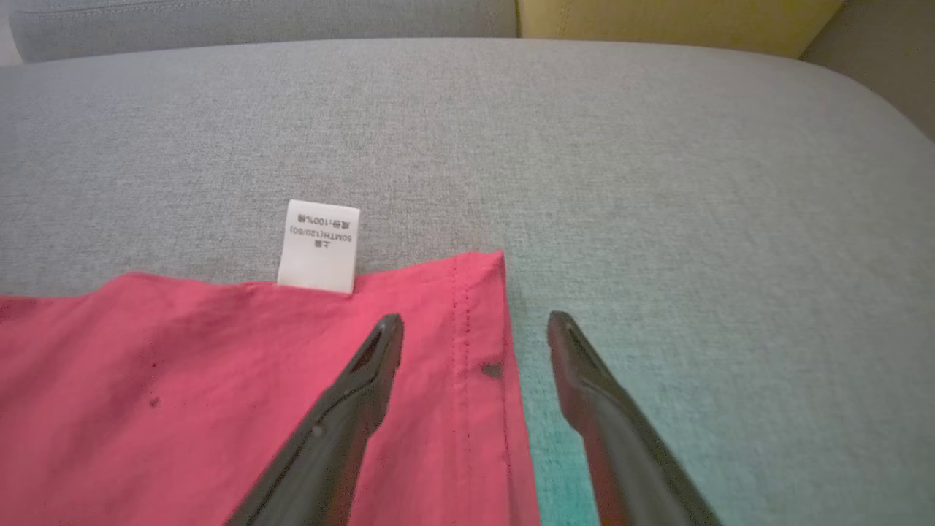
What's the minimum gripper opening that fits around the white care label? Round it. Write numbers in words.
three centimetres

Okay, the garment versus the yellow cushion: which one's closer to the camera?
the garment

